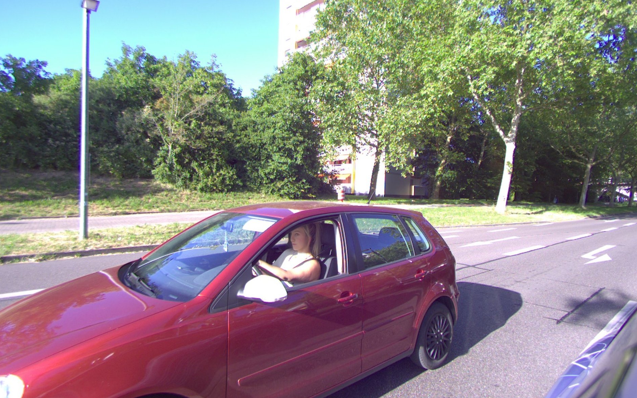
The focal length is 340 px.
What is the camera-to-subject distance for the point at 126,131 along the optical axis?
1929 cm

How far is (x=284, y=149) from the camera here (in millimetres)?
22676

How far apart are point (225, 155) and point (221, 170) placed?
1527mm

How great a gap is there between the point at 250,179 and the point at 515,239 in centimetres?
1525

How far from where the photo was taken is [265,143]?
22570 mm

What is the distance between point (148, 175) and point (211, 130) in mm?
4411

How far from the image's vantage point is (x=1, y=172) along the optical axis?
53.4ft

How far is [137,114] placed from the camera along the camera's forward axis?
66.2ft

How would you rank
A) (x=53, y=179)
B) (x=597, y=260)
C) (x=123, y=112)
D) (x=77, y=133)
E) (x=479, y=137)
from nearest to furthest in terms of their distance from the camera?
1. (x=597, y=260)
2. (x=53, y=179)
3. (x=77, y=133)
4. (x=123, y=112)
5. (x=479, y=137)

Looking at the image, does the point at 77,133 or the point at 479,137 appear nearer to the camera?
the point at 77,133

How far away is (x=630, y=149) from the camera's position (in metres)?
43.5

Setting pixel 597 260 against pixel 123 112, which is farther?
pixel 123 112

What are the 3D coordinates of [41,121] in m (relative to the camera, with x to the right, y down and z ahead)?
(-14.81, -3.98, 17.69)

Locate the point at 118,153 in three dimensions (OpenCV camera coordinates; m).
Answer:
(-11.31, -2.49, 18.83)

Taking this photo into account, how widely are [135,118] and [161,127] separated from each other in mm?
1481

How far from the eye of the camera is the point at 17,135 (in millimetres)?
16463

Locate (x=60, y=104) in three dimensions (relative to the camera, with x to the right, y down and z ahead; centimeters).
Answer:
(-1555, -548, 1990)

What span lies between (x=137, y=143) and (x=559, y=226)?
2351 cm

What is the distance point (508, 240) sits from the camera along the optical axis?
1199 cm

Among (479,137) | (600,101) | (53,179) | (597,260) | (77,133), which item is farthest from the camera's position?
(479,137)

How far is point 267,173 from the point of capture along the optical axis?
72.6 ft

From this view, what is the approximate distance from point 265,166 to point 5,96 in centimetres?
1373

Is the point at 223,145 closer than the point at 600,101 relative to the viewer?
Yes
